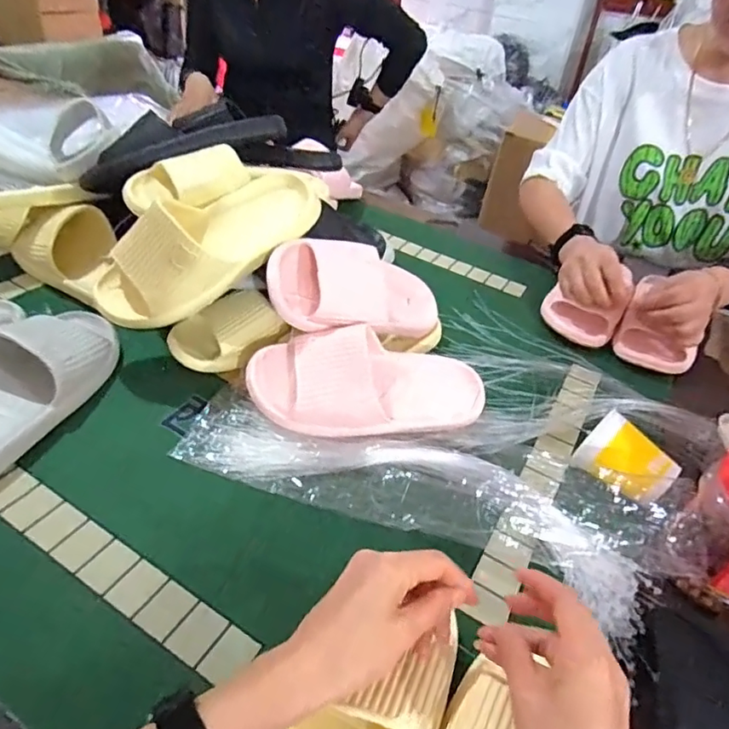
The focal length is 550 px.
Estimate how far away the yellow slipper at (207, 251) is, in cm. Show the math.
Edge pixels: (109, 320), (304, 174)
Real size parallel to the image plane ~ 25.7 cm
Size in the image = sqrt((304 - 109)**2 + (320 - 174)**2) = 244 px
Distance from the camera = focal length * real size / size in the image = 550 * 25.7 / 244 = 57.9 cm
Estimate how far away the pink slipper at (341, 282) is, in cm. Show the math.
Edge pixels: (266, 286), (434, 295)
Real size parallel to the image plane ~ 19.0 cm
Size in the image = sqrt((434 - 266)**2 + (295 - 286)**2) = 168 px
Distance from the camera = focal length * real size / size in the image = 550 * 19.0 / 168 = 62.2 cm
